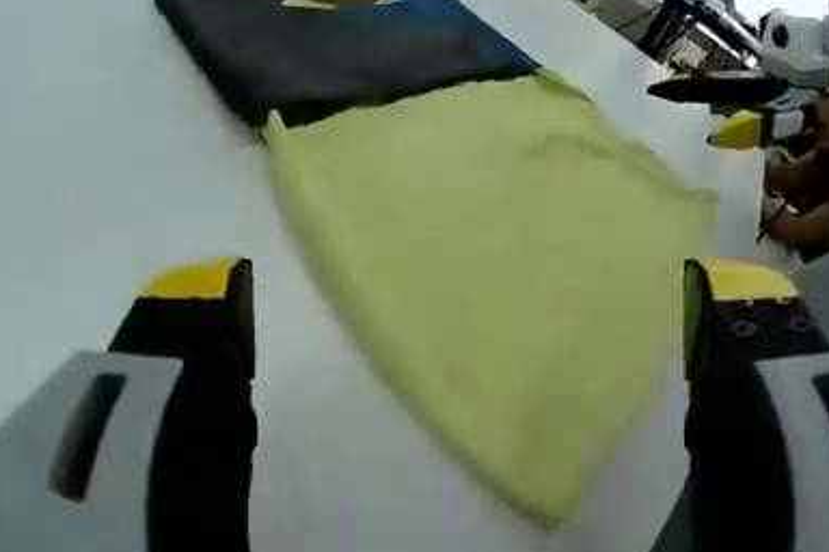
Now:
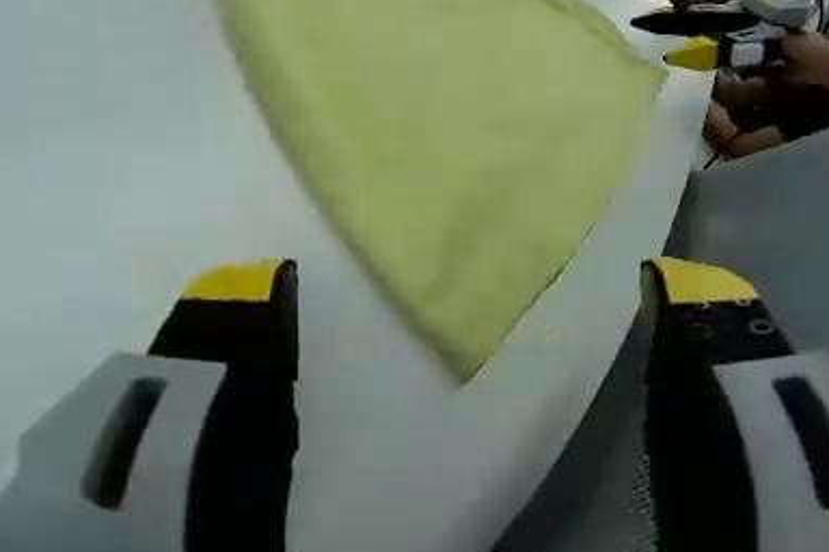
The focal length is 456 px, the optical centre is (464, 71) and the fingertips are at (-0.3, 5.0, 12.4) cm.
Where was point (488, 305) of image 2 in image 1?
[562, 463]
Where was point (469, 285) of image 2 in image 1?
[544, 449]
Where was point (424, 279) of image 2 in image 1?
[500, 449]
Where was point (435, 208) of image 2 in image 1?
[507, 391]
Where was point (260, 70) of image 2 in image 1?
[331, 282]
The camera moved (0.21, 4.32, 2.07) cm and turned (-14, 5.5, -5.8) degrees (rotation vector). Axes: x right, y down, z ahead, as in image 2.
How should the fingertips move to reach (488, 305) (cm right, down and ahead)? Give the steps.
Same point in image 1: (562, 463)
Lens distortion: too large to triangulate
Depth ≈ 14.8 cm
Right of the camera ≈ 0.9 cm
Down from the camera ≈ 8.4 cm
From the fingertips = (right, down, depth) - fingertips = (0.9, 8.4, 14.8) - (-0.3, 5.0, 12.4) = (1.2, 3.4, 2.4) cm
Between the fingers? no
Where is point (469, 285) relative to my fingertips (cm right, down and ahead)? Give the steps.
Same point in image 1: (544, 449)
Lens distortion: too large to triangulate
Depth ≈ 15.0 cm
Right of the camera ≈ 0.2 cm
Down from the camera ≈ 7.7 cm
From the fingertips = (right, down, depth) - fingertips = (0.2, 7.7, 15.0) - (-0.3, 5.0, 12.4) = (0.5, 2.7, 2.6) cm
Between the fingers? no
